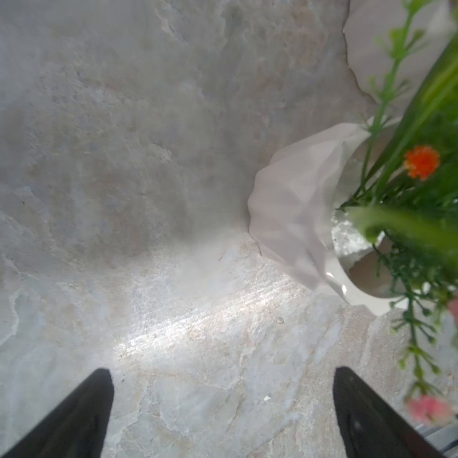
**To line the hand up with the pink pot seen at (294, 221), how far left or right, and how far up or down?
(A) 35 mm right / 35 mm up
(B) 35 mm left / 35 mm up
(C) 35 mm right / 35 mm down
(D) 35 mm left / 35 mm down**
(A)

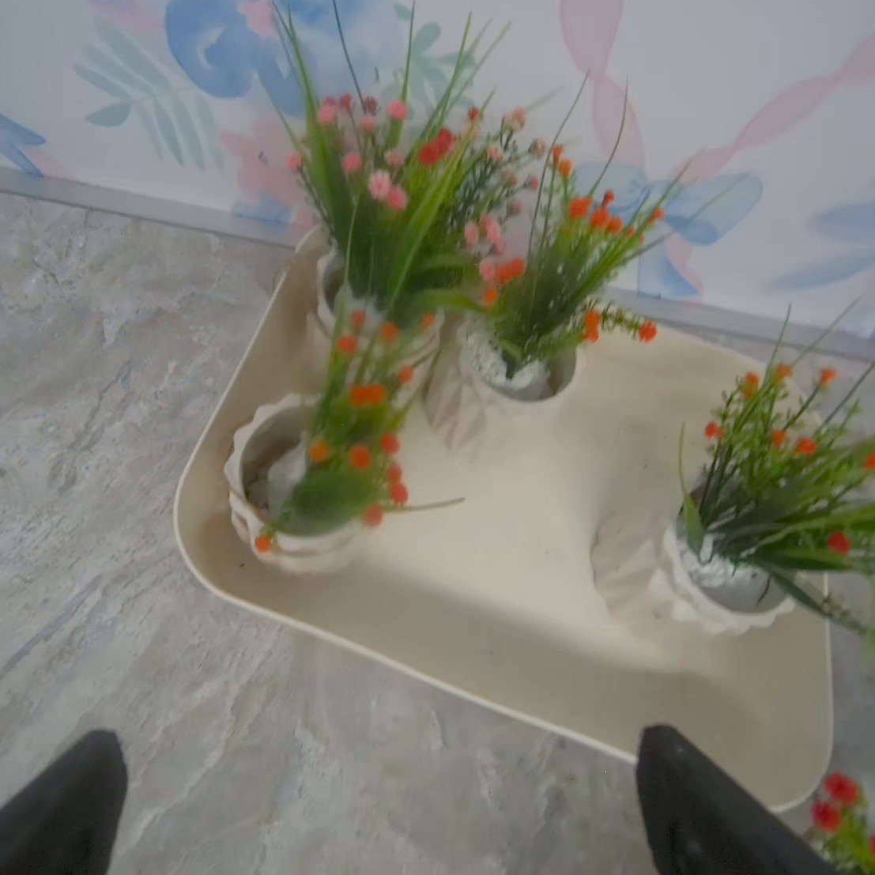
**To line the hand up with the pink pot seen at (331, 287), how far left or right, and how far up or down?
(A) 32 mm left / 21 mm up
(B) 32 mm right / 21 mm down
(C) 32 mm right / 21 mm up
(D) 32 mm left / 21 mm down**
(A)

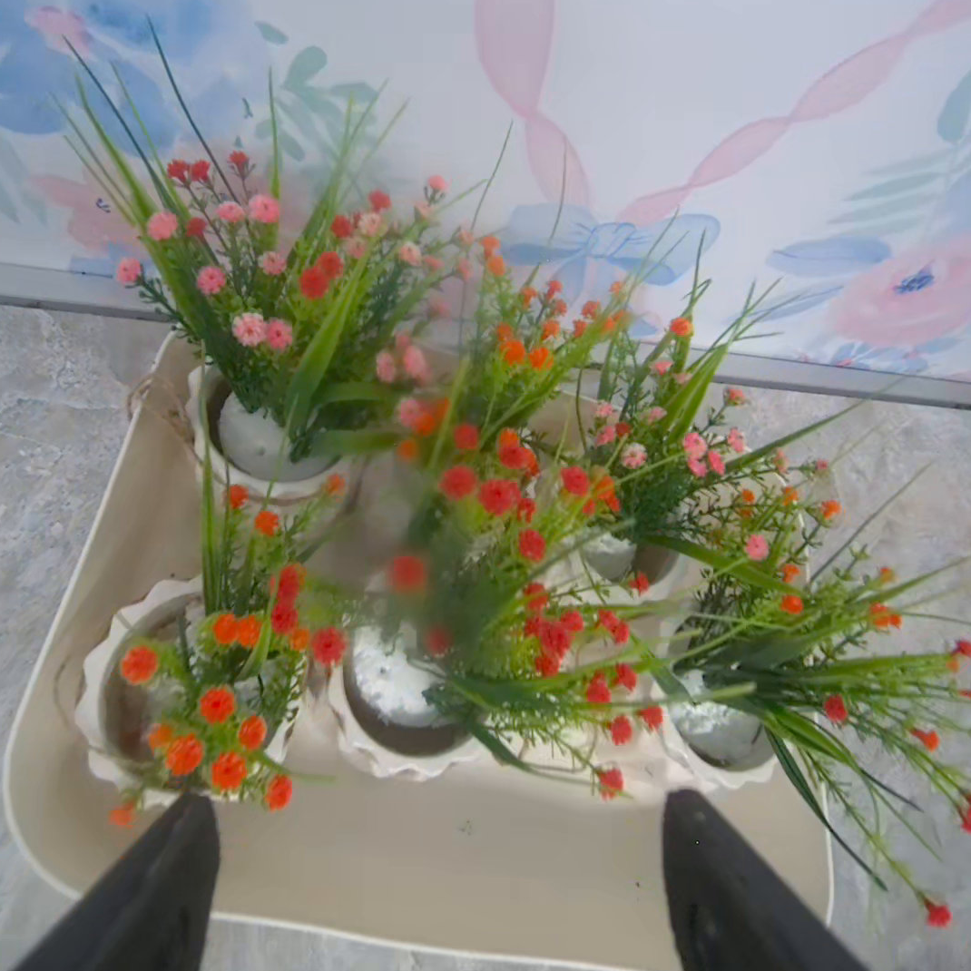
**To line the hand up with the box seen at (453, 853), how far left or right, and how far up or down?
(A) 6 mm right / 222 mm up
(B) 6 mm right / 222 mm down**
(B)

